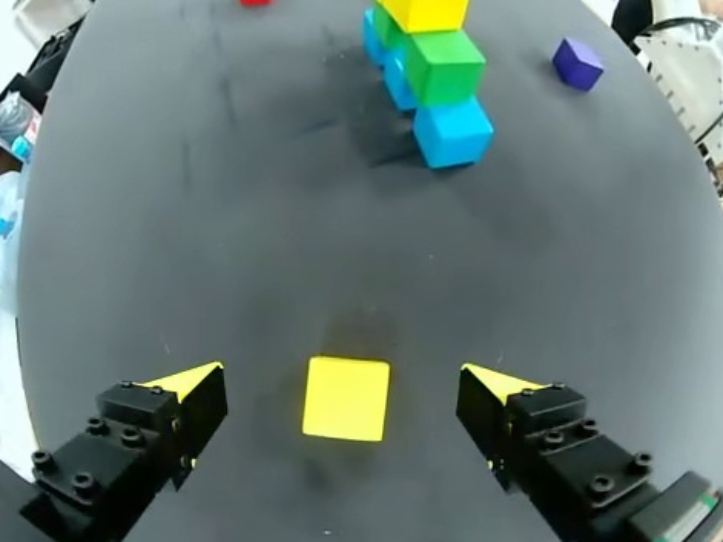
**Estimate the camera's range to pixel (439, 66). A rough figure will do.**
About 12 cm.

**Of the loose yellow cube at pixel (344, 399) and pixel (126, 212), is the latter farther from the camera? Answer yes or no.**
yes

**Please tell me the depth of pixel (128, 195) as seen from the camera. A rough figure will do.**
16 cm, roughly.

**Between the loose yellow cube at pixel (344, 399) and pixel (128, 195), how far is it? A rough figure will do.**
That's roughly 18 cm.

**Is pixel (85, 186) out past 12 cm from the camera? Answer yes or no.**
yes

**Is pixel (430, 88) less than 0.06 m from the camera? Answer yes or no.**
no

